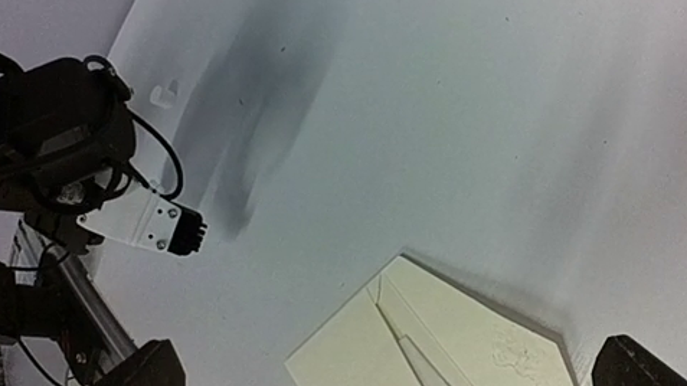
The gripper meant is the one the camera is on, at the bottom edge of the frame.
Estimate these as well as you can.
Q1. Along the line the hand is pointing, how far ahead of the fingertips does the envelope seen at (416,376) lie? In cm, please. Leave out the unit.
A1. 12

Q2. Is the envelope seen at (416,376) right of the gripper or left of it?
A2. right

